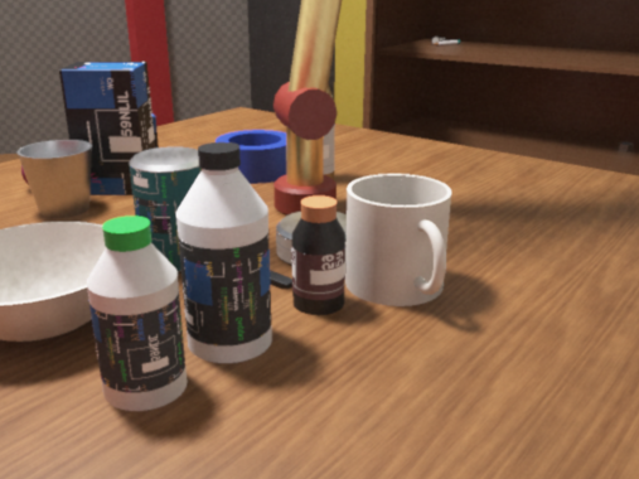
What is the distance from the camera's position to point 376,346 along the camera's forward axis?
530mm

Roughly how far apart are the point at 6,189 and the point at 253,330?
0.551 m

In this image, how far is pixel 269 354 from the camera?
0.517 m

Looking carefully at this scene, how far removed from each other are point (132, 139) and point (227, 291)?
1.391 feet

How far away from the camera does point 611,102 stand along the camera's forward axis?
66.96 inches

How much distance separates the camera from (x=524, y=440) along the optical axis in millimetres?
427

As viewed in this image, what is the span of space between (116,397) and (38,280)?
21.1 centimetres

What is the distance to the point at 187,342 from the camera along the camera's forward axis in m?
0.533

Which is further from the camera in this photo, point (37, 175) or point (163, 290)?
point (37, 175)

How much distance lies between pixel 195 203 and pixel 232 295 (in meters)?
0.072

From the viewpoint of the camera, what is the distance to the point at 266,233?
1.616 ft

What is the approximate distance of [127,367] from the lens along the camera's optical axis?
43.7 cm

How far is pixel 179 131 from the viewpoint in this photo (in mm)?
1187

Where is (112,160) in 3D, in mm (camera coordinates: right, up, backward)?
(-265, 101, -847)

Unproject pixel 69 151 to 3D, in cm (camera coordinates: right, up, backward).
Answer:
(-31.2, 10.9, -82.5)

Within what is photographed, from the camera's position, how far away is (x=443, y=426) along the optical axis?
1.440 feet

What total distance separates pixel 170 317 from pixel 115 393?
6.7 cm

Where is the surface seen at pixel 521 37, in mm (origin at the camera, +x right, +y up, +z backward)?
(529, 532, -1774)

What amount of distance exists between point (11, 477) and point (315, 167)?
0.487 metres
